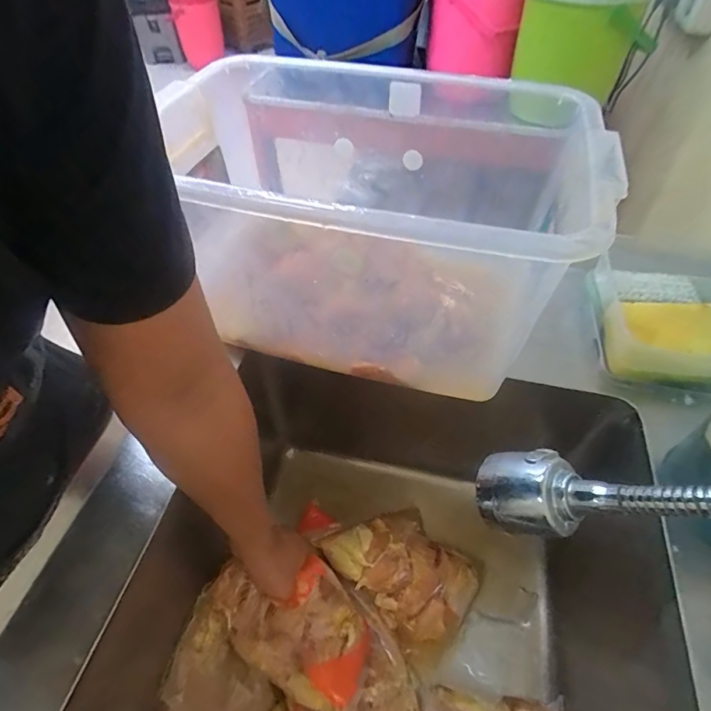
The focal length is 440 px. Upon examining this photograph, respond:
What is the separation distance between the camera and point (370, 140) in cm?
54.7

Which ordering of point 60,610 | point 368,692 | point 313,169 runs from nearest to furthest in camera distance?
point 60,610
point 368,692
point 313,169

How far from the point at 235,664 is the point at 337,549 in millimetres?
177

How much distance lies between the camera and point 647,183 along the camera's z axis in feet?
3.369

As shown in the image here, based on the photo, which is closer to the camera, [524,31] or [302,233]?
[302,233]

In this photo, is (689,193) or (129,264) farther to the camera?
(689,193)

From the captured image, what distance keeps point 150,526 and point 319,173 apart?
1.532 feet

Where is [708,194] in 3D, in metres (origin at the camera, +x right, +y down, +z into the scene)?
(0.719, -0.329, 0.888)

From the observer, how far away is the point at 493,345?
0.483 metres

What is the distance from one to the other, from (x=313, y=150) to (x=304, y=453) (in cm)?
48.1

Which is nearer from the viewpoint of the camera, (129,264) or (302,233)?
(129,264)

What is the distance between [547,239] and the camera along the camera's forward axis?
0.946 ft

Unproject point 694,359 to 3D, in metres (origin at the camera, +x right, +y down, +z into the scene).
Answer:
(0.340, 0.004, 0.437)

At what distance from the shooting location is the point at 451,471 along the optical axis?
0.708 m

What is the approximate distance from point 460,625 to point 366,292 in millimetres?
467

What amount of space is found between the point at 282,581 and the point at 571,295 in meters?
0.512

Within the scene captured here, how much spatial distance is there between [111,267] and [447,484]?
2.008 feet

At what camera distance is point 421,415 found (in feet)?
2.180

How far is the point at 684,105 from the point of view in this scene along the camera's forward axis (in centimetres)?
75.3

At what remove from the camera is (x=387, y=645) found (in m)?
0.557

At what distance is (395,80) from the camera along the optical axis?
47.9cm

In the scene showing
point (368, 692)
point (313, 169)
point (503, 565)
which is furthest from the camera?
point (503, 565)

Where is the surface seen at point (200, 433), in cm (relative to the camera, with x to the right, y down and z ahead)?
(-11.9, 5.9, 33.3)
